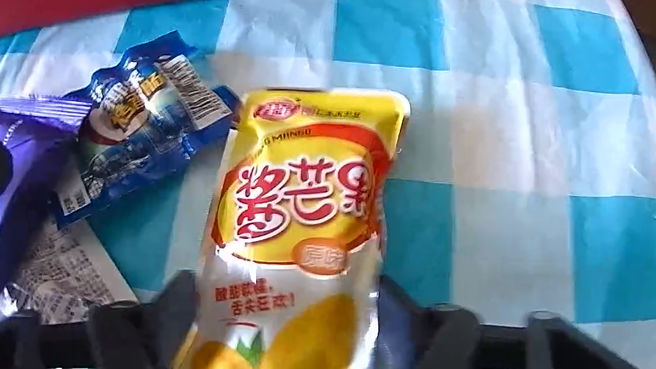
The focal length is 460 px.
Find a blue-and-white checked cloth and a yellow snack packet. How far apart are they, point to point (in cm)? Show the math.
Blue-and-white checked cloth: at (538, 185), depth ≈ 17.4 cm
Yellow snack packet: at (292, 245), depth ≈ 13.7 cm
Difference across the image ≈ 10.8 cm
Depth difference = 17.4 - 13.7 = 3.7 cm
Straight-line distance = sqrt(difference across the image^2 + depth difference^2) = sqrt(10.8^2 + 3.7^2) = 11.4 cm
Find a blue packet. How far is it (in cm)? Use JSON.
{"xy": [155, 113], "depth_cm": 18.2}
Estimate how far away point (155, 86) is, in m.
0.185
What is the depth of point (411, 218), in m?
0.173
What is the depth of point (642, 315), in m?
0.145
